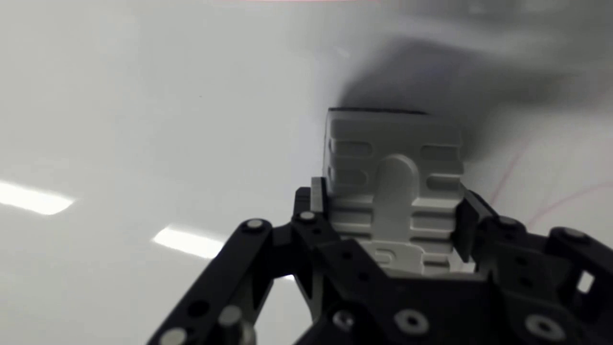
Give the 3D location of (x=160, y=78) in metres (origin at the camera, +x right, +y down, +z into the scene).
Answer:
(-0.086, -0.056, 0.205)

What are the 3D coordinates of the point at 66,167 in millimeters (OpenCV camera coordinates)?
(-170, -5, 248)

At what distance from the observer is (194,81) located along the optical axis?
0.204 meters

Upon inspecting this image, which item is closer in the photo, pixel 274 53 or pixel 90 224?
pixel 274 53

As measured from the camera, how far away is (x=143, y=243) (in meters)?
0.276

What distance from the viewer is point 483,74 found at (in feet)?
0.591

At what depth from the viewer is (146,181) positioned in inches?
9.59

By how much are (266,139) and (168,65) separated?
70 millimetres

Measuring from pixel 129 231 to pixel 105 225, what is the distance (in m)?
0.019

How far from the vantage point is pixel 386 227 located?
15.7 centimetres

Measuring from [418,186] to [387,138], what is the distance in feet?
0.082

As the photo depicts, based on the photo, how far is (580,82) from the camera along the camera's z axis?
17.6 centimetres

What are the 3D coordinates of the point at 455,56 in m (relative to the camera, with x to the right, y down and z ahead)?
(0.076, -0.060, 0.178)

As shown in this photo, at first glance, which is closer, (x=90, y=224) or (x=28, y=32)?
(x=28, y=32)

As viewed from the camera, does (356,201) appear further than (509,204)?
No

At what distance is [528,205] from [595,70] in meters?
0.081

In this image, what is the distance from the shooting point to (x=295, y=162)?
0.219m

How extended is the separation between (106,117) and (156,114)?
0.035 meters

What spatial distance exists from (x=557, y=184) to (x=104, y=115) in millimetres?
279

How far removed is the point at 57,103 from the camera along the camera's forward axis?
223 mm

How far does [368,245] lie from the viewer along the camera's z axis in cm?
15.8
